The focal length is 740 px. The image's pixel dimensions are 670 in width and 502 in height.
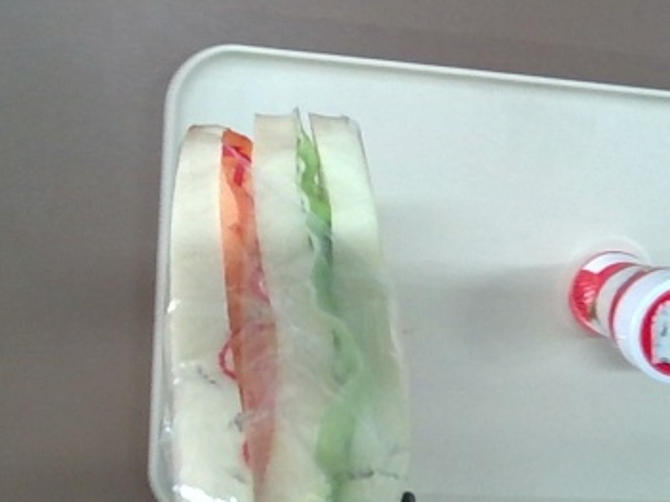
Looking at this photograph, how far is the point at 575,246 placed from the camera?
16.78 inches

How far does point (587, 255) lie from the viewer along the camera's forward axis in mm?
428

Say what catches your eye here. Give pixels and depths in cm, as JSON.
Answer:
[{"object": "cream tray", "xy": [532, 172], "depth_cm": 41.7}, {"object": "small red-and-white cup", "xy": [657, 322], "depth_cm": 35.0}, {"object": "sandwich", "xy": [284, 366], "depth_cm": 14.9}]

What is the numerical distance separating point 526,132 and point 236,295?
0.960 feet

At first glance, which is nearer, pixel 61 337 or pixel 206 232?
pixel 206 232

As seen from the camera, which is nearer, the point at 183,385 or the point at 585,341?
the point at 183,385

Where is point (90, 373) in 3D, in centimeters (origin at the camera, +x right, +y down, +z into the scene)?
(-13.6, 6.9, 41.2)

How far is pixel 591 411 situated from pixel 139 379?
0.878 feet

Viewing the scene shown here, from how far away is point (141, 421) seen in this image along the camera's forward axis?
0.420m

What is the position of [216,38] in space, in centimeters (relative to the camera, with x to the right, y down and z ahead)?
(-6.2, -11.2, 39.0)

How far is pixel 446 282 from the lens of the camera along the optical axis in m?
0.422

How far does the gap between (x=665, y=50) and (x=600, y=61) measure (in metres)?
0.039

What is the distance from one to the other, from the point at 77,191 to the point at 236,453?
0.293 meters

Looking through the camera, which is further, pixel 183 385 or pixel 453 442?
pixel 453 442

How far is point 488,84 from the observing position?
406 mm

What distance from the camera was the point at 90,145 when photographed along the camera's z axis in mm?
393

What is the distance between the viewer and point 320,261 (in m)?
0.167

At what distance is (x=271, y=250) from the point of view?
0.168 metres
